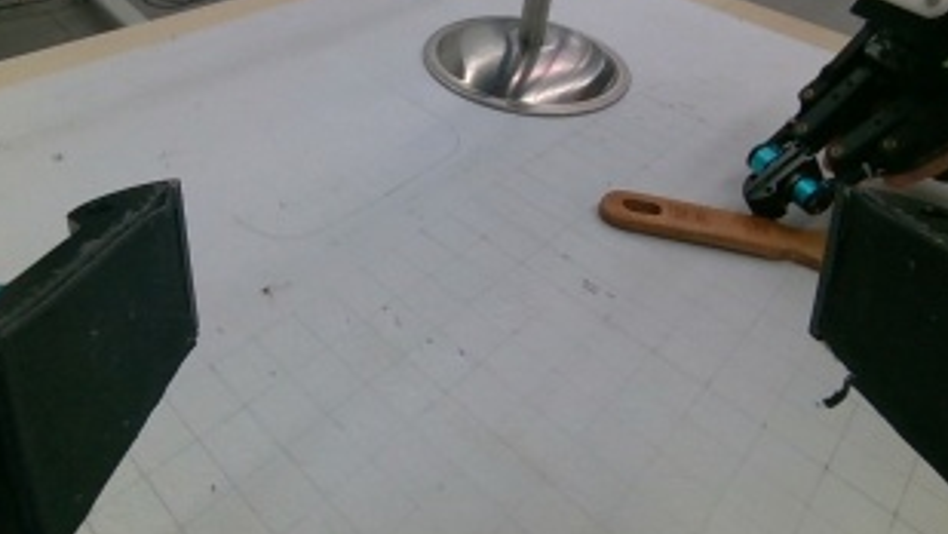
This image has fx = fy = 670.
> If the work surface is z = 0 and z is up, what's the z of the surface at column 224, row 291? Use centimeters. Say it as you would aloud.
zero centimetres
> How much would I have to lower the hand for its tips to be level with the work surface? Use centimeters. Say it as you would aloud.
fifteen centimetres
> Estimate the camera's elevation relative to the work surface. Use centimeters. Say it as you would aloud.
twenty-two centimetres
